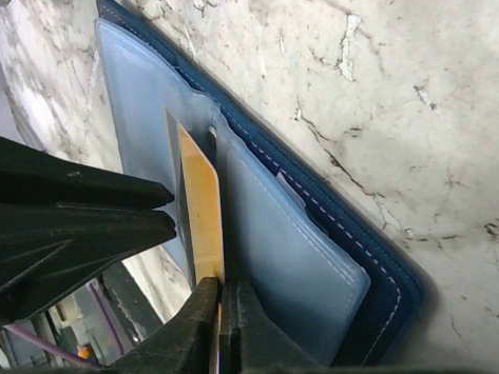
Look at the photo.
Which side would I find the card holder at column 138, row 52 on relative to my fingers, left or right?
left
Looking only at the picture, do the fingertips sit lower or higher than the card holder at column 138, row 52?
lower
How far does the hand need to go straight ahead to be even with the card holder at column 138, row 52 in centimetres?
around 6.5 cm
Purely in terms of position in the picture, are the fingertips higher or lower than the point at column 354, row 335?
higher
